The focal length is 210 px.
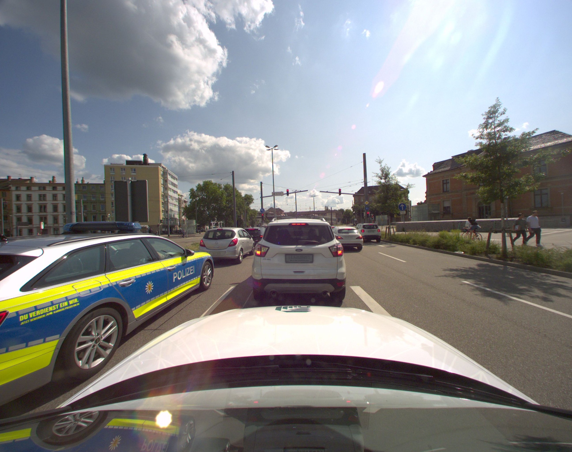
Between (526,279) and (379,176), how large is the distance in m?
15.6

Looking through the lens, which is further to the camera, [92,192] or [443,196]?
[92,192]

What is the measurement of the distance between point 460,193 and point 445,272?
4327 cm

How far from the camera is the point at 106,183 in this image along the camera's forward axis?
67.9m

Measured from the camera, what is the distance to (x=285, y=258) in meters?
3.79

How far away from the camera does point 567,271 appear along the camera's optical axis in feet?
20.0

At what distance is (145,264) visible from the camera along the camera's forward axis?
3.10 metres

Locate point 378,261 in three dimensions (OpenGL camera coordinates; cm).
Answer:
(364, -150, -881)

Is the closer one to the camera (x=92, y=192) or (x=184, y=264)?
(x=184, y=264)

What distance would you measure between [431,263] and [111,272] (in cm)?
961

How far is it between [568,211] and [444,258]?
35987 millimetres

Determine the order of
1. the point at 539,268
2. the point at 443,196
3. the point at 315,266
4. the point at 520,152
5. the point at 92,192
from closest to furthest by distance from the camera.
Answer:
the point at 315,266 → the point at 539,268 → the point at 520,152 → the point at 443,196 → the point at 92,192

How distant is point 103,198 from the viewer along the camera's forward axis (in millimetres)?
67747

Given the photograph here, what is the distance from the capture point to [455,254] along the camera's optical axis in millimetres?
10108

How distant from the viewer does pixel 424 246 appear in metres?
13.1

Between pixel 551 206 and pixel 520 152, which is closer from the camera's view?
pixel 520 152

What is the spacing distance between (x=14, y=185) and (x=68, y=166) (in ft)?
312

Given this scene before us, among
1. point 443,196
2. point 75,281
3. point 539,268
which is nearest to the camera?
point 75,281

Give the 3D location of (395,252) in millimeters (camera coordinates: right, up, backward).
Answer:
(5607, -1460, -11369)

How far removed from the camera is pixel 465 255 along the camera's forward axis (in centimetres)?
949

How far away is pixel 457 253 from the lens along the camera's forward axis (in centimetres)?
995

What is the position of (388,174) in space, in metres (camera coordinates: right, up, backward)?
(9.15, 4.59, -19.78)

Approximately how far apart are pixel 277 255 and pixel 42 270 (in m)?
2.76
